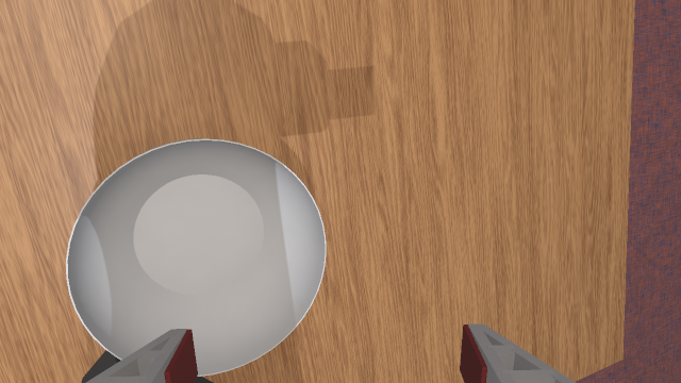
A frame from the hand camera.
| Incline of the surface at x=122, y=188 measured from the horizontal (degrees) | 57 |
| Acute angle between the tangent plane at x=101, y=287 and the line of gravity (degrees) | 28 |
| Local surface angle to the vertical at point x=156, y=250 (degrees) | 90 |
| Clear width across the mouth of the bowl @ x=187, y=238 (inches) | 7 |
